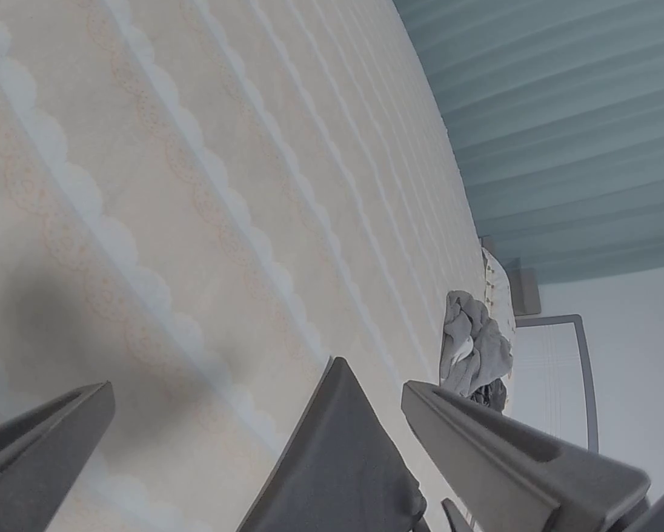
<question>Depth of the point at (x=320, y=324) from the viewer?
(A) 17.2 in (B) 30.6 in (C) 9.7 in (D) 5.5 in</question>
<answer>(C)</answer>
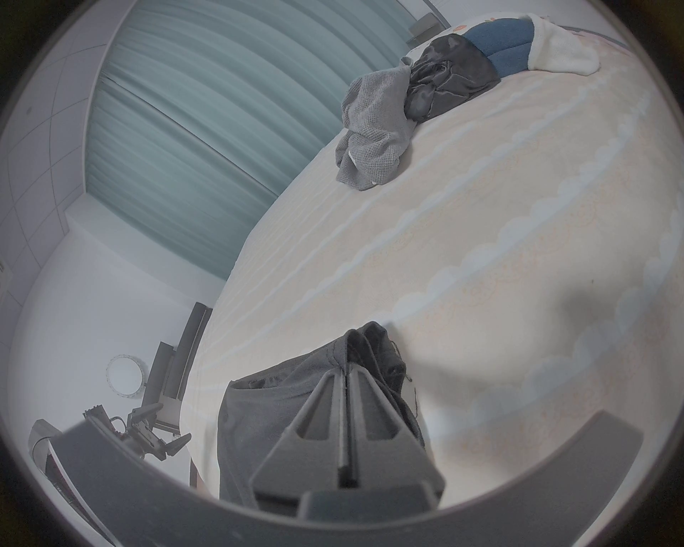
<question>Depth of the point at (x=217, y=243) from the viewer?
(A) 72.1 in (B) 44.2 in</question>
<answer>(A)</answer>
